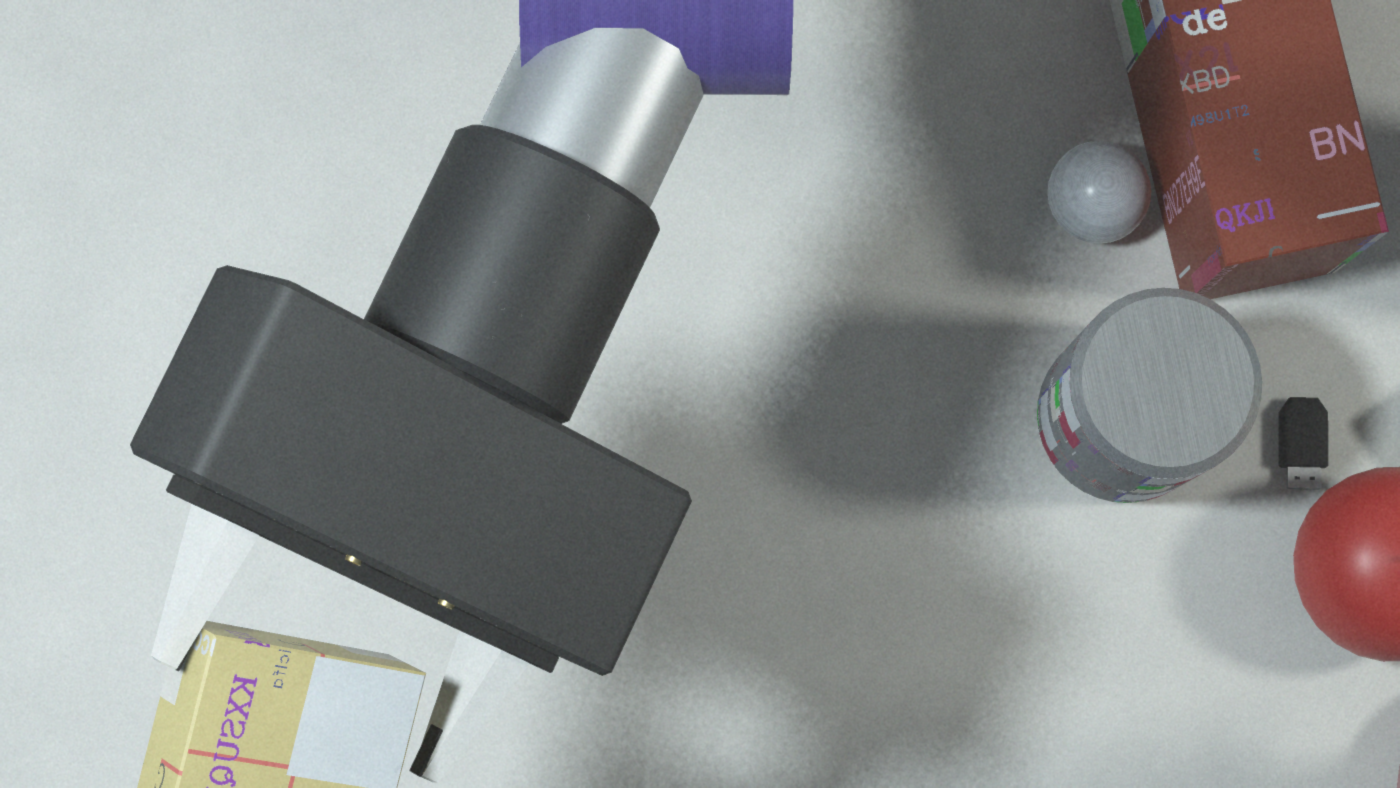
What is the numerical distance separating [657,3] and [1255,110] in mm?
349

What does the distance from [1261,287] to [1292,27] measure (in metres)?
0.127

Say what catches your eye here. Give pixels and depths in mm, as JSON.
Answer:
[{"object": "can", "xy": [1149, 396], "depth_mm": 1093}, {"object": "ball", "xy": [1099, 192], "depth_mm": 1172}]

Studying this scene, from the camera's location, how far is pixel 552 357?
0.855 metres

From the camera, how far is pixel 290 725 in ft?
2.786

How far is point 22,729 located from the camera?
1183 millimetres

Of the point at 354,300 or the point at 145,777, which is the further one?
the point at 354,300

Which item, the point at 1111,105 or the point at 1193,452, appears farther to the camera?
the point at 1111,105

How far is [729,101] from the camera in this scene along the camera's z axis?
121.9 centimetres

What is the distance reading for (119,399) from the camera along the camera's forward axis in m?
1.201

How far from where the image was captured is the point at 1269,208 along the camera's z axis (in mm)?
1118

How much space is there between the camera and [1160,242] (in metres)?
1.213

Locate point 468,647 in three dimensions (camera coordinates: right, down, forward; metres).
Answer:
(-0.073, 0.080, 0.898)

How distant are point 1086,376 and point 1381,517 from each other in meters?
0.138

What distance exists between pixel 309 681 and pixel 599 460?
0.361 feet

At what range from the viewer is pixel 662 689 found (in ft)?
3.894

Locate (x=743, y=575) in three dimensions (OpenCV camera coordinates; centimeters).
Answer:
(1.8, 7.6, 119.3)

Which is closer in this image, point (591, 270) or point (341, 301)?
point (591, 270)
